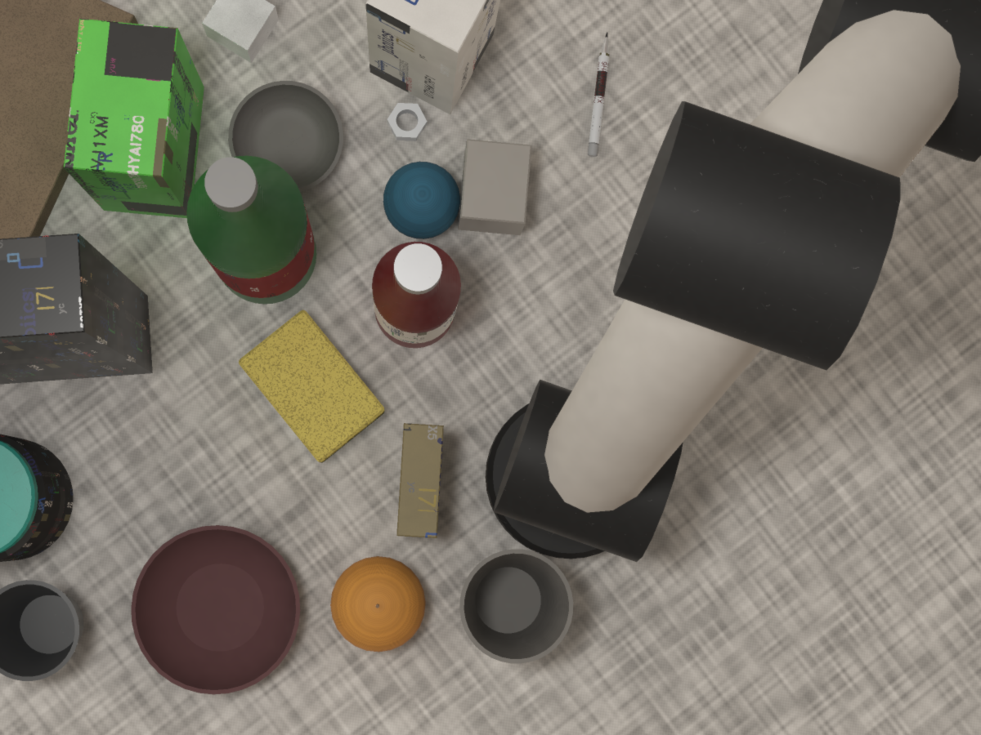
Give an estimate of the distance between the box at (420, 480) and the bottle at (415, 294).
Measured point to point, the box at (420, 480) and the bottle at (415, 294) are 17 cm apart.
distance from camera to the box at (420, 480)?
From the lens, the box at (420, 480) is about 133 cm away.
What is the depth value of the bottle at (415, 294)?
Seen from the camera, the bottle at (415, 294) lies at a depth of 122 cm.
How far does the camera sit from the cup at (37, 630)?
The distance from the camera to the cup at (37, 630) is 140 cm.
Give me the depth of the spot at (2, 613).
The spot at (2, 613) sits 135 cm from the camera.
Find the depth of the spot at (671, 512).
From the lens, the spot at (671, 512) is about 143 cm away.
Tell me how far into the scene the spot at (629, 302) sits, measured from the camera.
As far as I can tell, the spot at (629, 302) is 96 cm from the camera.
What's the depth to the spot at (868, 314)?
The z-distance from the camera to the spot at (868, 314) is 145 cm.
